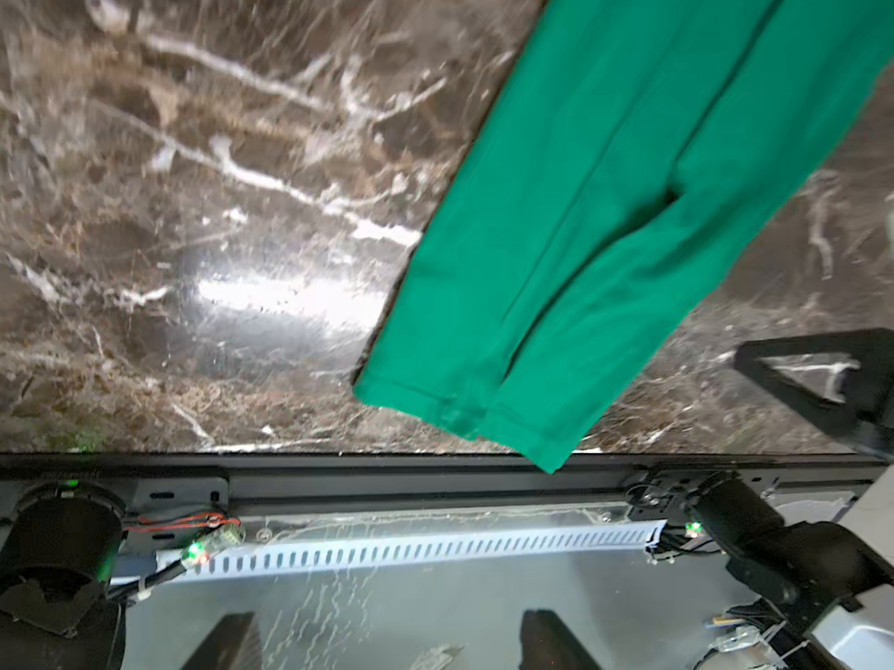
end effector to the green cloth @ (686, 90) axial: 0.260 metres
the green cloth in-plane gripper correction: right: 0.182 metres / up: 0.107 metres
